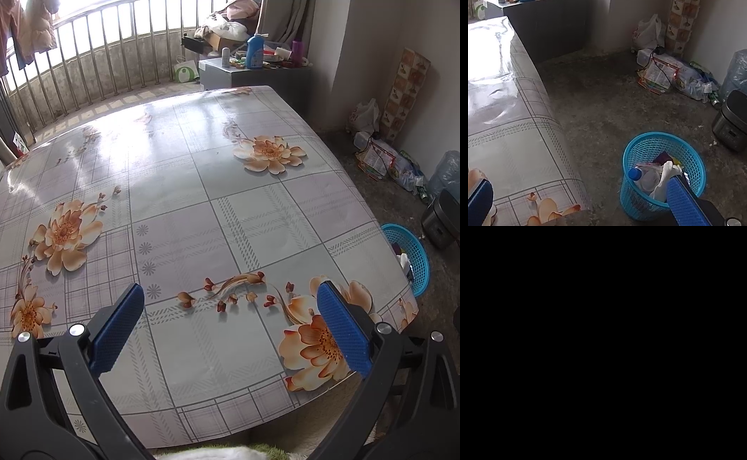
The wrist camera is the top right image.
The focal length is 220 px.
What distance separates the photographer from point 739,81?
109.4cm

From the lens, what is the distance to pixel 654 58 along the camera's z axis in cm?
132.5

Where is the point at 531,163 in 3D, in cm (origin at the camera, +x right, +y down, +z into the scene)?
(-8.3, 5.6, 22.5)

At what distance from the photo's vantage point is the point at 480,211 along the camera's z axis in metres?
0.078

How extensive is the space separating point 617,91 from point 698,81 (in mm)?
528

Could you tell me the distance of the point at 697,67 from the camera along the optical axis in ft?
4.891

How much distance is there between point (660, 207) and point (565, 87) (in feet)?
2.689

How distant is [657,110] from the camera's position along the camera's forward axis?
1114 mm

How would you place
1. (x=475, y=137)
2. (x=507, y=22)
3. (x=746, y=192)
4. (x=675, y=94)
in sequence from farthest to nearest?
(x=675, y=94) → (x=746, y=192) → (x=507, y=22) → (x=475, y=137)

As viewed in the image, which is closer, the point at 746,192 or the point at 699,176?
the point at 699,176

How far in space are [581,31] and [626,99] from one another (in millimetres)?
612

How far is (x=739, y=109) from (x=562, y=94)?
90.1cm

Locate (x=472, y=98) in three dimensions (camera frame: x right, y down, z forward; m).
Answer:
(-0.205, -0.024, 0.284)

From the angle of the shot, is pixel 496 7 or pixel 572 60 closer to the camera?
pixel 496 7

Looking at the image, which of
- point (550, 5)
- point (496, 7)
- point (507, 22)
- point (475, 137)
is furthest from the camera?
point (550, 5)

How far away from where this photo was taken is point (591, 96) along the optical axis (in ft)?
3.657

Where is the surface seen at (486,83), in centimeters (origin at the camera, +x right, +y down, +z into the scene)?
(-19.9, -5.1, 31.5)

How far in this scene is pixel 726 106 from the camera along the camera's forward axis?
2.983ft

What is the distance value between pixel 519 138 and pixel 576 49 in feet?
4.310

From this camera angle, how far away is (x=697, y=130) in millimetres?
1053

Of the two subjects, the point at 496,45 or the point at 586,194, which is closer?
the point at 586,194

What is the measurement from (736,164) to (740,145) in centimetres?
9.4

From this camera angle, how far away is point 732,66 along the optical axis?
1144 mm
